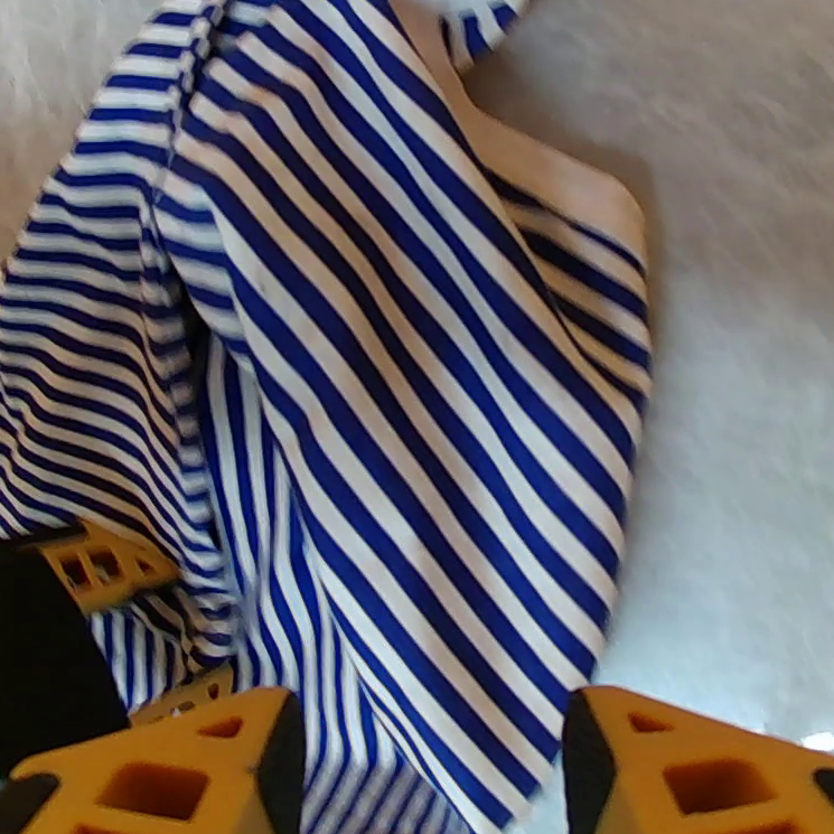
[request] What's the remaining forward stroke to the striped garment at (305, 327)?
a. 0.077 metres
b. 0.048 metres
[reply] a
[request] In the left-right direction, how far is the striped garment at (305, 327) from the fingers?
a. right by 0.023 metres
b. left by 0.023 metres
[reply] b
